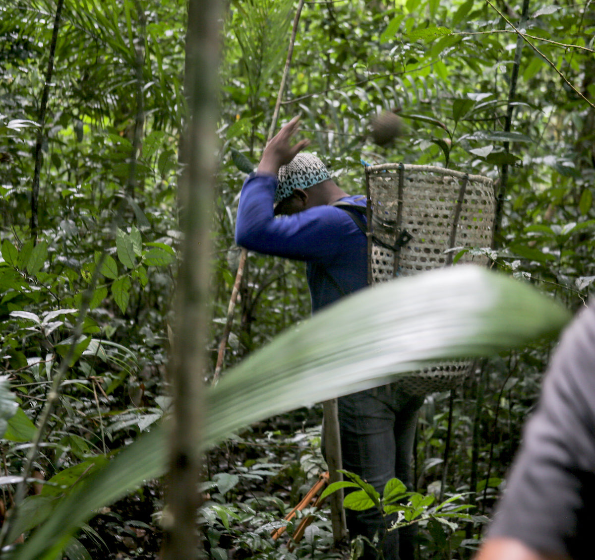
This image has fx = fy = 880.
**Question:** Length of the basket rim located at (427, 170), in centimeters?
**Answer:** 40.2

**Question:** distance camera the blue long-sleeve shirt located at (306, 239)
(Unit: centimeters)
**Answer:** 300.8

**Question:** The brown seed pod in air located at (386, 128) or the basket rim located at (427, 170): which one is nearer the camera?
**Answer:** basket rim

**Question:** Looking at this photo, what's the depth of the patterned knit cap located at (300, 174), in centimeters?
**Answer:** 319.8

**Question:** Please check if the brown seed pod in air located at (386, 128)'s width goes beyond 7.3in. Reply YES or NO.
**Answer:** NO

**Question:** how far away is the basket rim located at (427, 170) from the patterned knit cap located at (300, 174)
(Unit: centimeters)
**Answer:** 55.7

